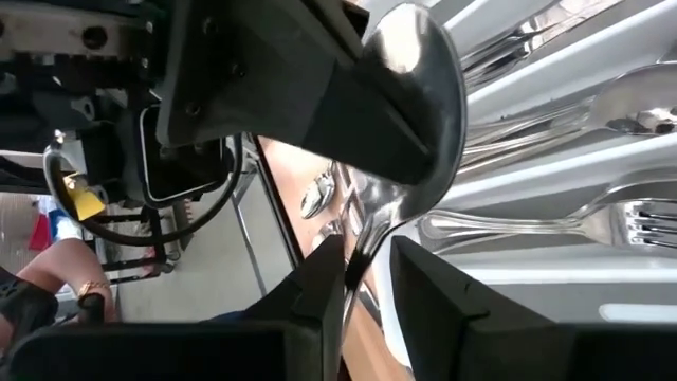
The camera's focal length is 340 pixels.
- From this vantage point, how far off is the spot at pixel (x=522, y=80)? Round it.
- approx. 21 centimetres
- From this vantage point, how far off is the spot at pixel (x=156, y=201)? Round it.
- approx. 15 centimetres
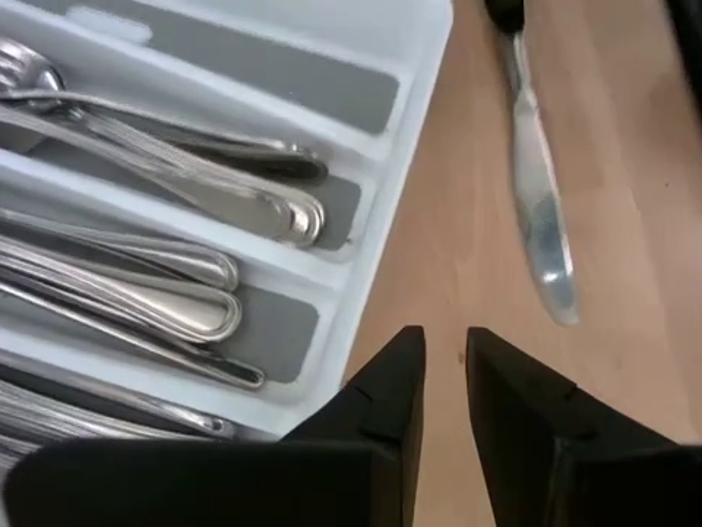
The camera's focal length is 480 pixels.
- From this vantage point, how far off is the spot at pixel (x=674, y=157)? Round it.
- approx. 23 centimetres
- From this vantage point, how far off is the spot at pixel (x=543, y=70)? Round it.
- approx. 24 centimetres
